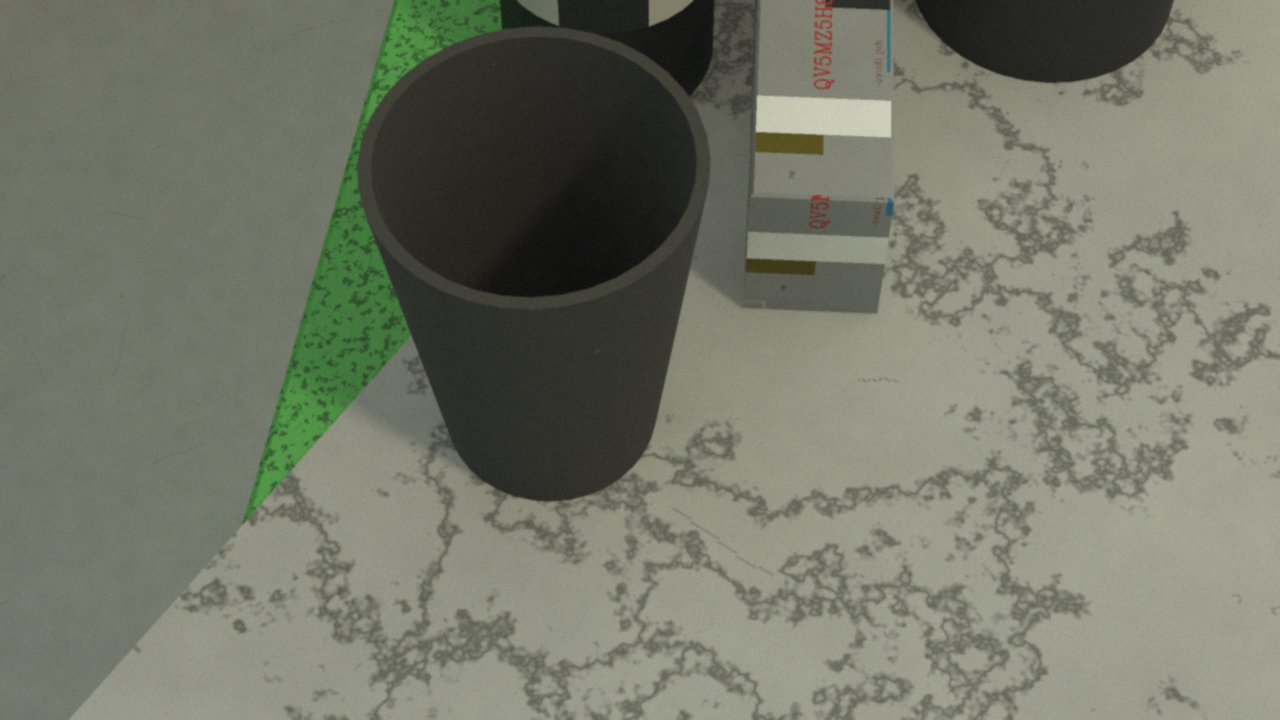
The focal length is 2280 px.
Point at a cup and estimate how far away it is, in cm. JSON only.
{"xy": [539, 215], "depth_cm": 56.5}
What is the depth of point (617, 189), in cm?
54.9
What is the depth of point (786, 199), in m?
0.56
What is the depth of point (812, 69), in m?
0.58
